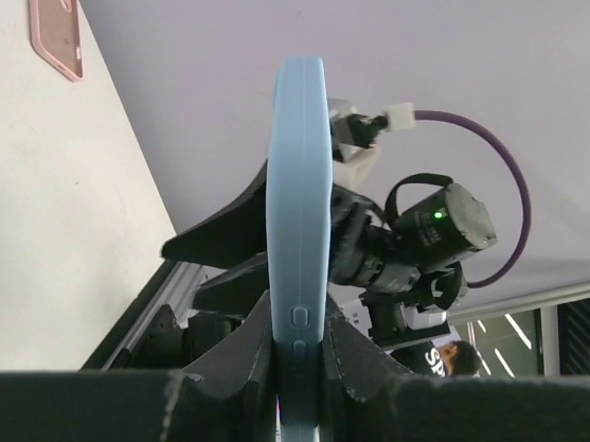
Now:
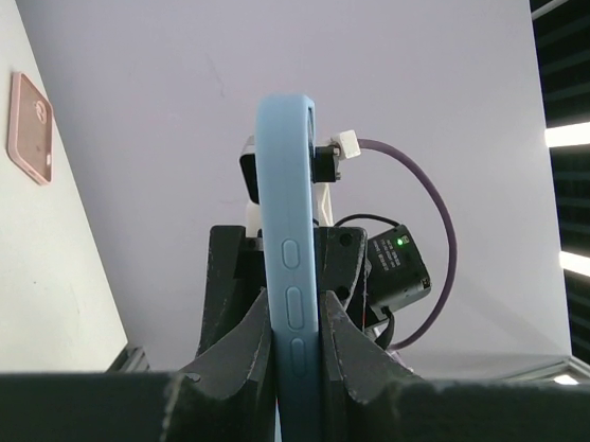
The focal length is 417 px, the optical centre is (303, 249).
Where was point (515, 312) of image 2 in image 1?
out of view
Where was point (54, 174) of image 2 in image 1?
[85, 68]
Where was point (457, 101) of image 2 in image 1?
out of view
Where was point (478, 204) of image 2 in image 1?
[562, 86]
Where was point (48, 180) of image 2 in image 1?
[79, 76]
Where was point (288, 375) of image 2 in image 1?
moved
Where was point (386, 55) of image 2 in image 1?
out of view
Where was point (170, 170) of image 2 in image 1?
[207, 60]
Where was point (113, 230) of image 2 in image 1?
[156, 129]
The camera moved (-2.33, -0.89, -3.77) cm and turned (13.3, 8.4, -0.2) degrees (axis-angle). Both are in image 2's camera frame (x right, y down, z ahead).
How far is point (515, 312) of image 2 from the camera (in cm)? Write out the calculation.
Same point in image 1: out of view, so can't triangulate
Depth by eye ≈ 89.1 cm
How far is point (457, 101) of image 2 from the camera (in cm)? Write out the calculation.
Same point in image 1: out of view, so can't triangulate
Depth by eye ≈ 80.0 cm
